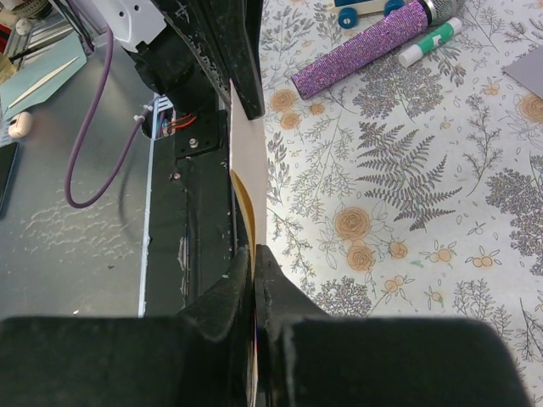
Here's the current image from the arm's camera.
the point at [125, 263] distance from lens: 48.7 centimeters
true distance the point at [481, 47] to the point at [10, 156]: 79.1 centimeters
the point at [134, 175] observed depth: 55.3 centimeters
